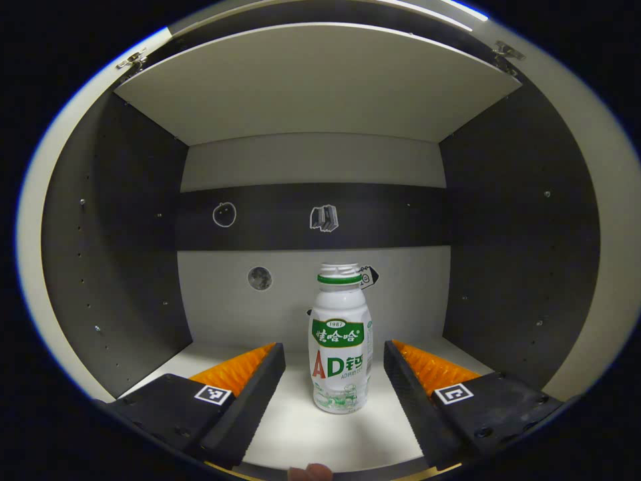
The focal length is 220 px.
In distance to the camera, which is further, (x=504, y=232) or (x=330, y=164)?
(x=330, y=164)

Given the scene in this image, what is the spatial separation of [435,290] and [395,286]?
82mm

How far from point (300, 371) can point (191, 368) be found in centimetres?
17.9

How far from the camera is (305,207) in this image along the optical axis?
0.331 metres

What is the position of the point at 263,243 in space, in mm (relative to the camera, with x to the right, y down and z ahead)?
(-90, 5, 328)

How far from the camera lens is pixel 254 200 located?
0.330m

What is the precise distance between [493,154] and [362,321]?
29.6 cm

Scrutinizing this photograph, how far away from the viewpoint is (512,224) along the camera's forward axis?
183mm

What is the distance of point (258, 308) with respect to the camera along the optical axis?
32.6 cm

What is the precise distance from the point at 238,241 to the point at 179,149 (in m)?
0.234

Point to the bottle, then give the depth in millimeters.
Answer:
(340,341), 161 millimeters

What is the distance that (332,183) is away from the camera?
33.4 centimetres

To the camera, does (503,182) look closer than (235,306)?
Yes

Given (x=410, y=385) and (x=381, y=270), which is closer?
(x=410, y=385)

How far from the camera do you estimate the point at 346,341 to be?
0.161 metres

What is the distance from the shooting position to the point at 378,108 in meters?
0.251

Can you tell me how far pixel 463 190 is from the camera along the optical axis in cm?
28.6

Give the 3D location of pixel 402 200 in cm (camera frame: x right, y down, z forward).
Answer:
(13.7, -7.8, 33.5)
